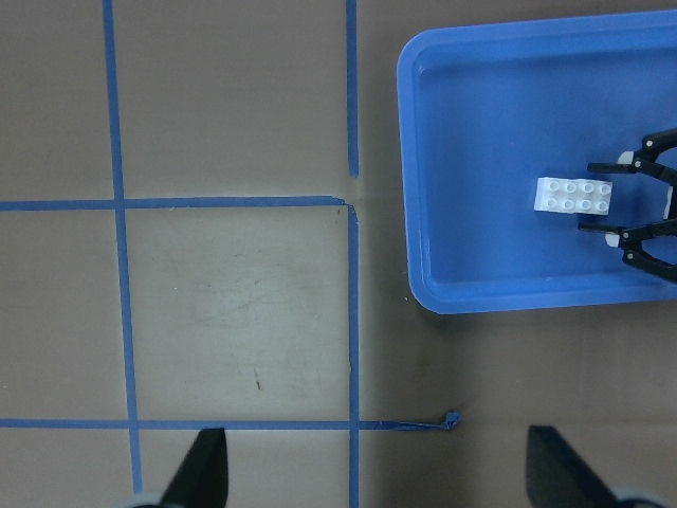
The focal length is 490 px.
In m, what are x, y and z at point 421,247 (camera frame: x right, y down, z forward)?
(0.076, -0.009, 0.467)

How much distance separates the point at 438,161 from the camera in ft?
1.591

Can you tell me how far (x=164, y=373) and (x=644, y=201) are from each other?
52.1 cm

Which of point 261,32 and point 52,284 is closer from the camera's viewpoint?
point 261,32

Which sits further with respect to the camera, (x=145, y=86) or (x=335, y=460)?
(x=335, y=460)

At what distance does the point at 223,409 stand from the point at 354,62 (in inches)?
15.00

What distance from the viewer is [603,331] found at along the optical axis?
502 mm

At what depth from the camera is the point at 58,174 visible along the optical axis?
1.640 ft

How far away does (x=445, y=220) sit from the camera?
49.2 cm

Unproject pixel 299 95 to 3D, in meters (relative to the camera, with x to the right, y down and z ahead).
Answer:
(-0.041, -0.158, 0.483)

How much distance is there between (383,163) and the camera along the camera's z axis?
488 millimetres

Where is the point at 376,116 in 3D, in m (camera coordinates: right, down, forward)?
(0.034, -0.137, 0.483)

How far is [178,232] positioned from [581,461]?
1.476 ft

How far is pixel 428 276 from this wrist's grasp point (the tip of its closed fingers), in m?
0.343

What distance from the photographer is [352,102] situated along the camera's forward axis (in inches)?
18.97

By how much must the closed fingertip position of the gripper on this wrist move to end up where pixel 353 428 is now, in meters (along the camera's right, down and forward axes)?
(0.001, 0.126, 0.363)

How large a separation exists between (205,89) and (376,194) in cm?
19.8

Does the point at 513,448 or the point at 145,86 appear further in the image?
the point at 513,448

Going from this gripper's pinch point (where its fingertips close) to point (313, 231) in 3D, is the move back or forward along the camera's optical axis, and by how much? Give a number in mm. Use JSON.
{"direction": "forward", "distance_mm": 339}

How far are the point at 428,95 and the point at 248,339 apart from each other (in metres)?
0.307

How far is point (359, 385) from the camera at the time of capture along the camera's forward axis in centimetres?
51.7

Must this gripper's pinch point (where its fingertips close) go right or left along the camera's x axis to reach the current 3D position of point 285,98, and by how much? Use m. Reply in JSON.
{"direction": "left", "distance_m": 0.068}

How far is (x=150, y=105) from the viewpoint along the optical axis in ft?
1.604

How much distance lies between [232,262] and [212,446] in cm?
38.4

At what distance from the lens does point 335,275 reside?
0.504 meters
